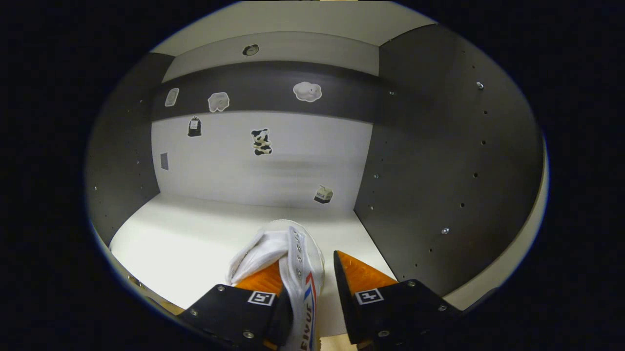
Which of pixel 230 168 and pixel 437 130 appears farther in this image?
pixel 230 168

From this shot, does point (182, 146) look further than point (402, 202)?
Yes

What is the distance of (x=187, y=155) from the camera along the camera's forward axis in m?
0.243

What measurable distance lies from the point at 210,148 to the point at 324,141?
0.220m

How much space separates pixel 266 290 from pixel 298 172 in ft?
0.785

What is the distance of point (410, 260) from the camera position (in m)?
0.138

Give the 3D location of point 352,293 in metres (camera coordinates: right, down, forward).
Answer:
(0.024, 0.080, 0.069)

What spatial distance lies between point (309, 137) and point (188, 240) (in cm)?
29.5

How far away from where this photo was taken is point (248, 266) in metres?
0.096

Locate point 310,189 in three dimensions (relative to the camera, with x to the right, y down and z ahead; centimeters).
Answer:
(-0.5, 2.3, 31.1)

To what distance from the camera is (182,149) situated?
0.236 metres

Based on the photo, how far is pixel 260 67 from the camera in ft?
0.637

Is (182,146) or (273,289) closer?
(273,289)

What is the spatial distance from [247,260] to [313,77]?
303 mm

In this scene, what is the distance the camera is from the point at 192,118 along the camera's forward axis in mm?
214

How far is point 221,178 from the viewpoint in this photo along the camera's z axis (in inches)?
10.93

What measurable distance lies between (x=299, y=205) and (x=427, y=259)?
0.265 metres

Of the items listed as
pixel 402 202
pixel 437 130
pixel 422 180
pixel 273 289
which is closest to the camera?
pixel 273 289

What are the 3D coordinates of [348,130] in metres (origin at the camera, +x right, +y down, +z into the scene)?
(0.064, -0.101, 0.267)

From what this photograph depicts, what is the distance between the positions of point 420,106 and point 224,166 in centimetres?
34.0

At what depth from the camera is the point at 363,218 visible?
0.954ft

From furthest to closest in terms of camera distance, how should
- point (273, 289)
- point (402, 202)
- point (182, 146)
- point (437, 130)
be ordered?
point (182, 146) > point (402, 202) > point (437, 130) > point (273, 289)

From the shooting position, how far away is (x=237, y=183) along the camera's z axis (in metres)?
0.286
